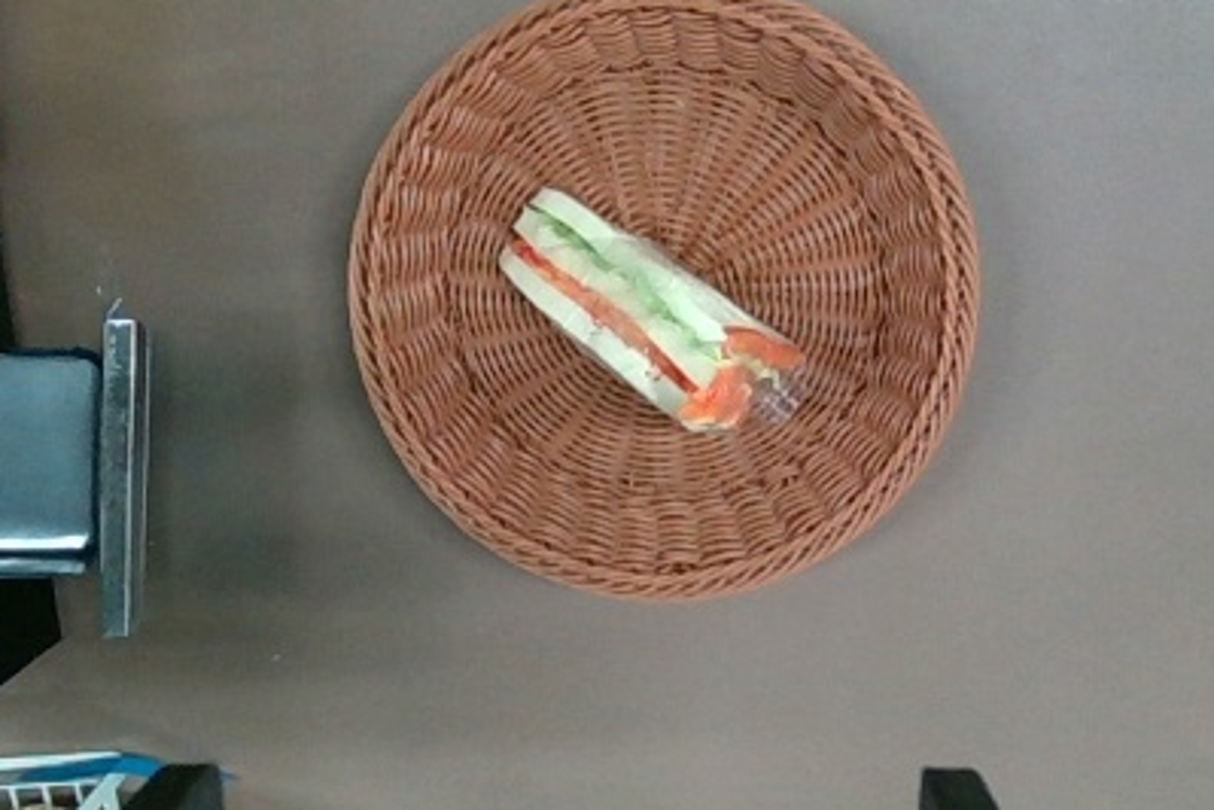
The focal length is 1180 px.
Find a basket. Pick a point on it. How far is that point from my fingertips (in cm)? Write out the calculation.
Where the fingertips would meet: at (580, 787), depth: about 16.3 cm
Basket: at (698, 105), depth: about 56.6 cm
Forward = object depth - fingertip depth = 56.6 - 16.3 = 40.3 cm
Right of the fingertips: about 2.6 cm
Down from the fingertips: about -19.8 cm
Straight-line distance = sqrt(forward^2 + right^2 + down^2) = sqrt(40.3^2 + 2.6^2 + (-19.8)^2) = 45.0 cm
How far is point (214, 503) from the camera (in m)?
0.64
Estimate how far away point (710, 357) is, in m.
0.48
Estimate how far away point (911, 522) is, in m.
0.63
